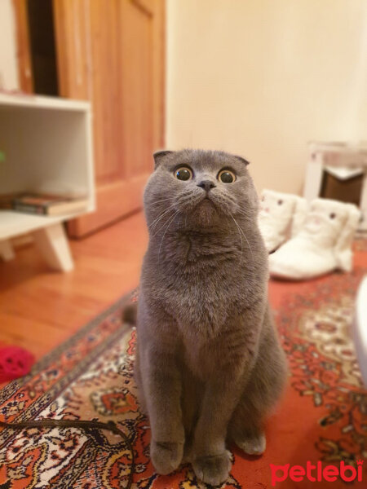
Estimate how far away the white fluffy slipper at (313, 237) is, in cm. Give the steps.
Edges: (269, 256), (352, 256)
Actual span parallel to the image plane ≈ 24.8 cm
Apparent span = 352 − 269 = 83 px
Focal length ≈ 360 px
Distance from the camera = focal length × actual span ÷ apparent span = 360 × 24.8 ÷ 83 = 107.6 cm
